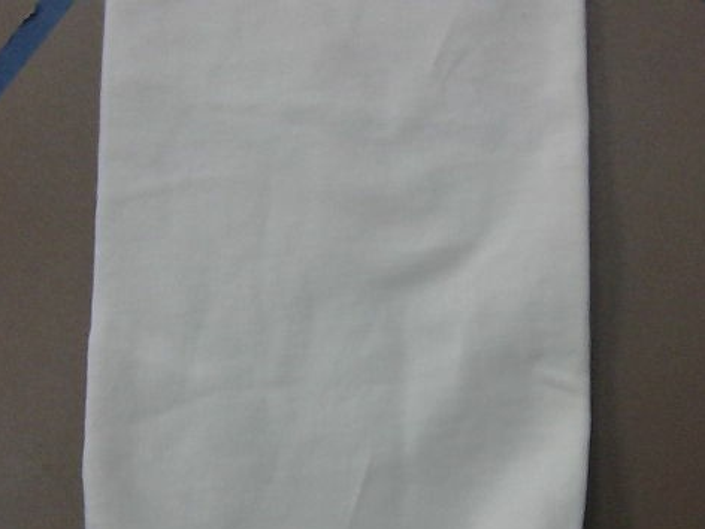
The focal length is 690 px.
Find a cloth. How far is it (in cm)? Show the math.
Location: (335, 422)
Endpoints: (90, 358), (587, 358)
Size in pixels = 587 - 90 = 497 px
Real size ≈ 12.2 cm
Depth = focal length × real size / size in pixels = 690 × 12.2 / 497 = 16.9 cm
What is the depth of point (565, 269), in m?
0.16
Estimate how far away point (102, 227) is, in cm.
18.2
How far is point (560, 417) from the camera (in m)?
0.15
